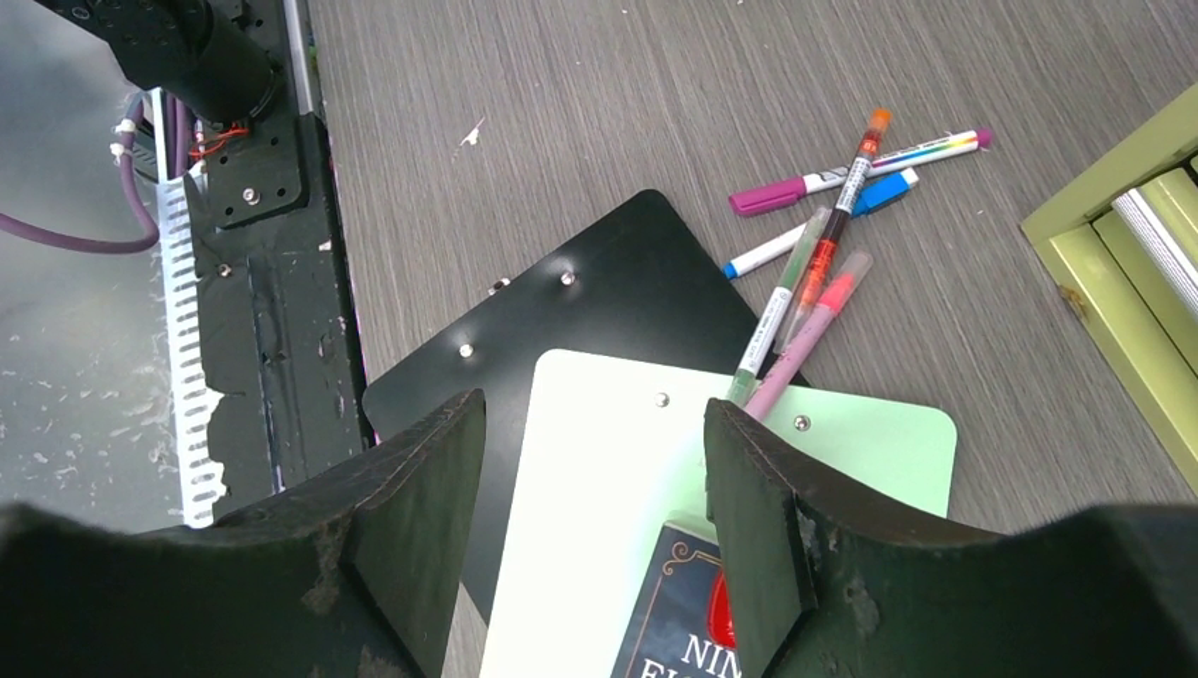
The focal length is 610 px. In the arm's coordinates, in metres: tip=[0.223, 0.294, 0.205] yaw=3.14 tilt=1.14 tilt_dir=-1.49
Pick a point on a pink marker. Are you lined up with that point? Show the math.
Pink marker: at (834, 297)
Spot straight below the gripper: (653, 455)
Gap right in the picture ≈ 0.096 m
Gap up in the picture ≈ 0.080 m
Picture right, in the arm's axes = (cos(yaw), sin(yaw)) = (cos(3.14), sin(3.14)) = (-1.000, 0.002)
Picture up, in the arm's axes = (-sin(yaw), cos(yaw)) = (-0.002, -1.000)
Move = gap right × picture right + gap up × picture up = 0.096 × (-1.000, 0.002) + 0.080 × (-0.002, -1.000) = (-0.096, -0.080) m
Goal = tip + move = (0.223, 0.294) + (-0.096, -0.080) = (0.127, 0.214) m
Length of the move = √((-0.096)² + (-0.080)²) = 0.125 m
Lined up (within 0.02 m)? 0.125 ≥ 0.02, so no
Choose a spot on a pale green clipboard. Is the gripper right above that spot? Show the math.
Pale green clipboard: at (609, 476)
Spot straight below the gripper: (653, 455)
Gap right in the picture ≈ -0.024 m
Gap up in the picture ≈ -0.011 m
Picture right, in the arm's axes = (cos(yaw), sin(yaw)) = (cos(3.14), sin(3.14)) = (-1.000, 0.002)
Picture up, in the arm's axes = (-sin(yaw), cos(yaw)) = (-0.002, -1.000)
Move = gap right × picture right + gap up × picture up = -0.024 × (-1.000, 0.002) + (-0.011) × (-0.002, -1.000) = (0.024, 0.011) m
Goal = tip + move = (0.223, 0.294) + (0.024, 0.011) = (0.247, 0.305) m
Length of the move = √(0.024² + 0.011²) = 0.026 m
Lined up (within 0.02 m)? 0.026 ≥ 0.02, so no
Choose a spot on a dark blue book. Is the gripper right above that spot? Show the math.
Dark blue book: at (667, 649)
Spot straight below the gripper: (653, 455)
Gap right in the picture ≈ 0.006 m
Gap up in the picture ≈ -0.093 m
Picture right, in the arm's axes = (cos(yaw), sin(yaw)) = (cos(3.14), sin(3.14)) = (-1.000, 0.002)
Picture up, in the arm's axes = (-sin(yaw), cos(yaw)) = (-0.002, -1.000)
Move = gap right × picture right + gap up × picture up = 0.006 × (-1.000, 0.002) + (-0.093) × (-0.002, -1.000) = (-0.006, 0.093) m
Goal = tip + move = (0.223, 0.294) + (-0.006, 0.093) = (0.217, 0.387) m
Length of the move = √((-0.006)² + 0.093²) = 0.093 m
Lined up (within 0.02 m)? 0.093 ≥ 0.02, so no
